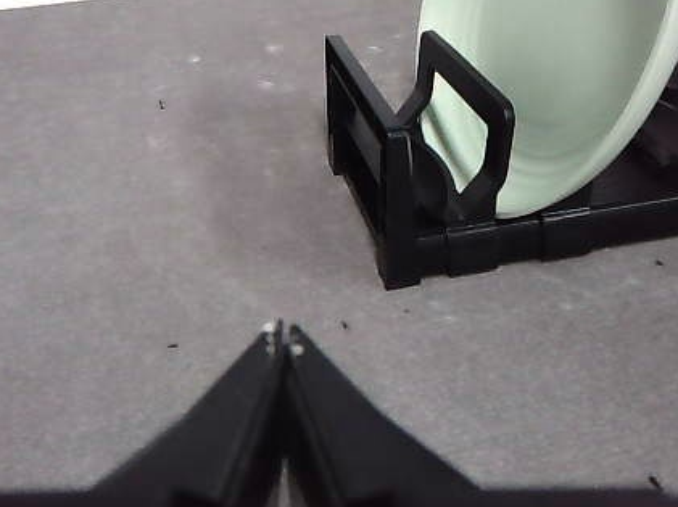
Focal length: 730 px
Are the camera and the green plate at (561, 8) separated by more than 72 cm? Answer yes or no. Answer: No.
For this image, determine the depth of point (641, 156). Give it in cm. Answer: 40.5
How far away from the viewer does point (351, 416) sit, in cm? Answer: 9.7
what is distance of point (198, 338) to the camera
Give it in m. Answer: 0.307
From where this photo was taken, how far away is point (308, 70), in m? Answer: 0.535
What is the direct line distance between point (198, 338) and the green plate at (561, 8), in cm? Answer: 22.1
